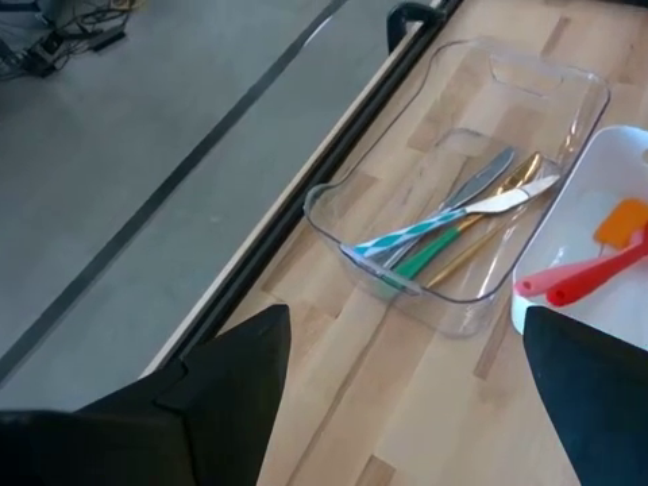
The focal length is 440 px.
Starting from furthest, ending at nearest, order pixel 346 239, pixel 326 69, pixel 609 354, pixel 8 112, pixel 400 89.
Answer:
pixel 8 112, pixel 326 69, pixel 400 89, pixel 346 239, pixel 609 354

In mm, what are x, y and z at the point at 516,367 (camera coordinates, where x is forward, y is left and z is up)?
(348, -160, -104)

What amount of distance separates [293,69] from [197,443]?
82.55 inches

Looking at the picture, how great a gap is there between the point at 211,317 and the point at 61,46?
2.760 meters

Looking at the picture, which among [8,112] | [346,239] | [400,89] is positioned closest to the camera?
[346,239]

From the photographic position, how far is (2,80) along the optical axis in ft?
8.183

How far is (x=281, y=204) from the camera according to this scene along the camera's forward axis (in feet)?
1.578

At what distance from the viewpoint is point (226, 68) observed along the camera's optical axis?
83.31 inches

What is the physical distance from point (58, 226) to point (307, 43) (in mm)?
1323

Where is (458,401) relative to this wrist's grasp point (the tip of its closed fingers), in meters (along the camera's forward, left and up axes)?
(0.239, -0.089, -0.110)

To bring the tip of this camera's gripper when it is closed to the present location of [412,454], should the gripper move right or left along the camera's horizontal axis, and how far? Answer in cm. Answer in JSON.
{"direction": "right", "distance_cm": 4.8}

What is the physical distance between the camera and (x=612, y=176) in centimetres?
38.2

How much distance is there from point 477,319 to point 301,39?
2017 millimetres

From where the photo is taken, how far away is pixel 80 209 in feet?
6.075

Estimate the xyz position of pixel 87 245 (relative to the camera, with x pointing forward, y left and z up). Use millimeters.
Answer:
(1744, 890, -8)

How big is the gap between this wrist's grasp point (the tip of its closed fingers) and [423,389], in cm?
27.8

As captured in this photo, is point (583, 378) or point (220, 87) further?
point (220, 87)

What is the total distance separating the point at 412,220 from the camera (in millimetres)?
447

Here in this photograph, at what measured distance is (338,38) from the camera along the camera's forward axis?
2.037 metres

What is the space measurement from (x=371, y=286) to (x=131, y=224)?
60.76 inches

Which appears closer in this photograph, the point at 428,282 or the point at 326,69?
the point at 428,282

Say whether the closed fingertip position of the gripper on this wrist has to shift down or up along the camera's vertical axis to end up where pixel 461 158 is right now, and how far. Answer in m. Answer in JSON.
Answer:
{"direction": "up", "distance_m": 0.114}

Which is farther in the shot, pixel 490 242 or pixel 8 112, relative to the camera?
pixel 8 112

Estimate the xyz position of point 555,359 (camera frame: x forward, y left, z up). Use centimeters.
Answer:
(8.7, -4.9, -2.5)

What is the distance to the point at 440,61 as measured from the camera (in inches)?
22.00

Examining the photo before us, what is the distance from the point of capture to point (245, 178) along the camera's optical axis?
5.650 ft

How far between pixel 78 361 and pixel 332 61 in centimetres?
152.8
